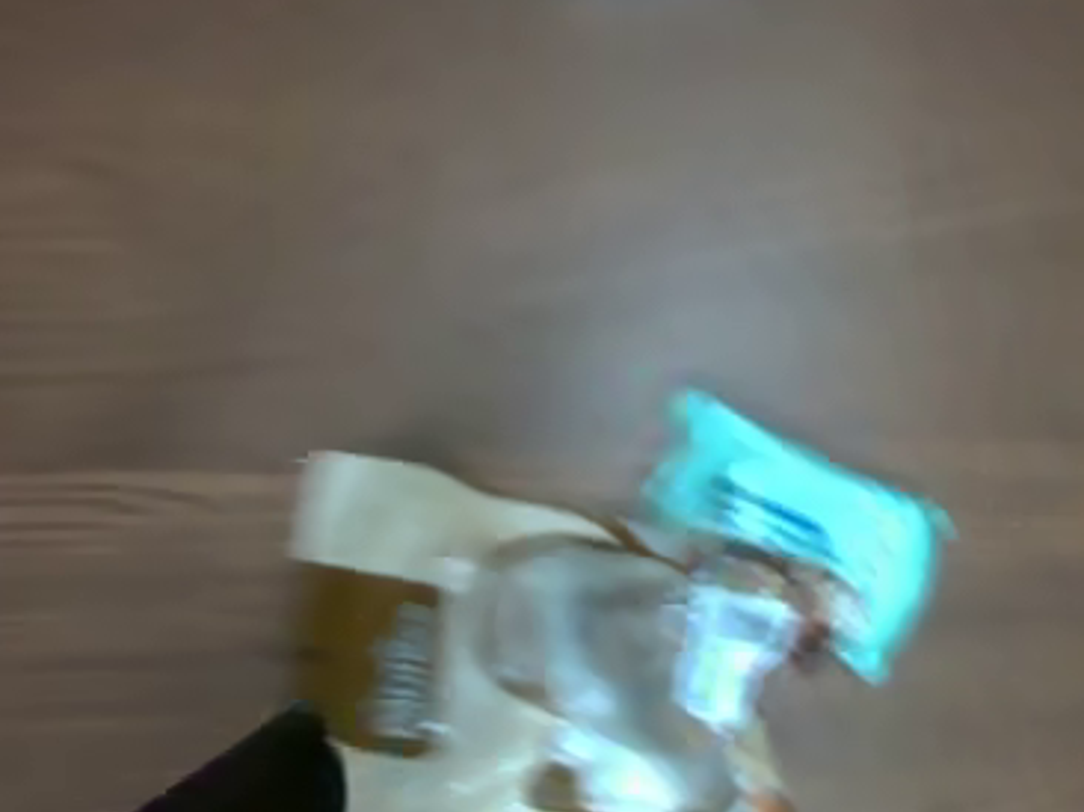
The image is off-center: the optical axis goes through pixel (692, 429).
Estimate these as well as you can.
1. x, y, z in millimetres of the brown label relative to the camera (x right, y down, z forward)?
-131, 77, 392
2. Locate the mint-green packet in 3D relative to the camera. Output x, y, z in millimetres, where the axes are x right, y down, z forward.
22, 24, 402
